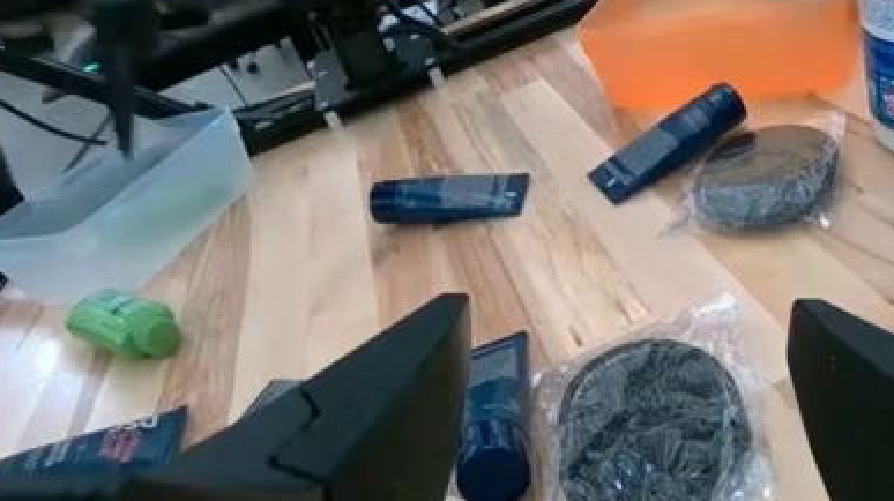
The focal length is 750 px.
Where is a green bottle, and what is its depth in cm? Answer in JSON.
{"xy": [121, 322], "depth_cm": 46.3}
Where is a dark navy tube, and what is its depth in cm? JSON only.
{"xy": [684, 135], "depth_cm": 46.1}
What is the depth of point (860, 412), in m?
0.085
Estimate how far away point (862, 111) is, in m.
0.456
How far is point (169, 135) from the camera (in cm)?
66.9
